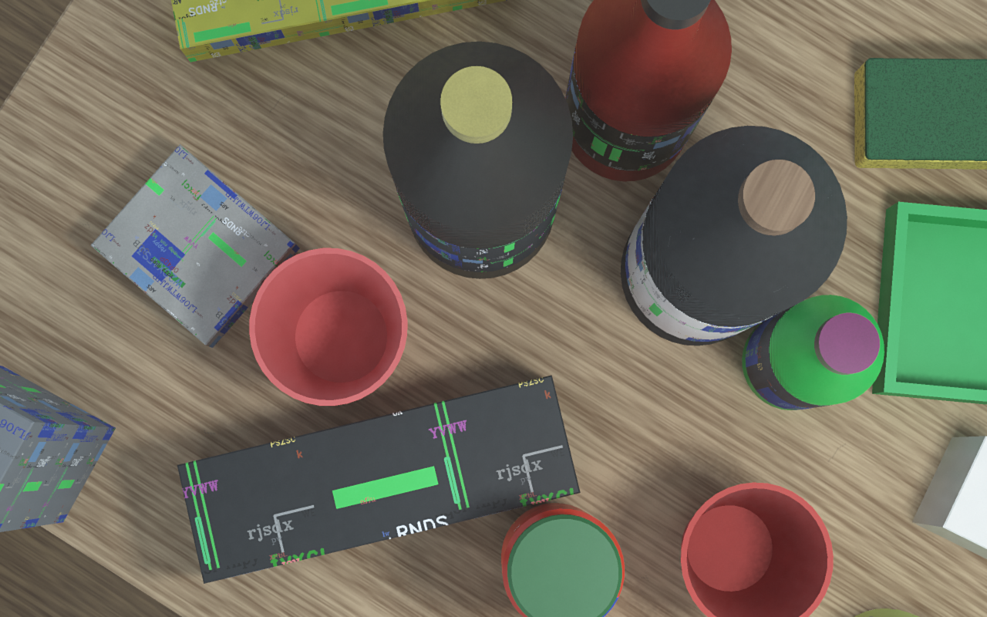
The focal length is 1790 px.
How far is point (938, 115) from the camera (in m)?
1.03
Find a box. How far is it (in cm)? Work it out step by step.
Location: (194, 246)
Edge pixels: (151, 297), (239, 195)
Size in the image = √((239 - 151)² + (297 - 195)²) = 135 px
Real size ≈ 7.7 cm
Distance from the camera = focal length × real size / size in the image = 1790 × 7.7 / 135 = 102.1 cm
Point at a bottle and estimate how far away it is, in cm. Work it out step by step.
Location: (479, 156)
Edge pixels: (383, 135), (564, 181)
Size in the image = √((564 - 383)² + (181 - 135)²) = 187 px
Real size ≈ 8.5 cm
Distance from the camera = focal length × real size / size in the image = 1790 × 8.5 / 187 = 81.4 cm
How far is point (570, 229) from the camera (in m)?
1.06
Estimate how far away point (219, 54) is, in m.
1.06
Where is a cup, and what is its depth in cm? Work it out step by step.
Location: (328, 326)
Edge pixels: (249, 327), (406, 327)
Size in the image = 406 - 249 = 157 px
Real size ≈ 8.5 cm
Distance from the camera = focal length × real size / size in the image = 1790 × 8.5 / 157 = 96.9 cm
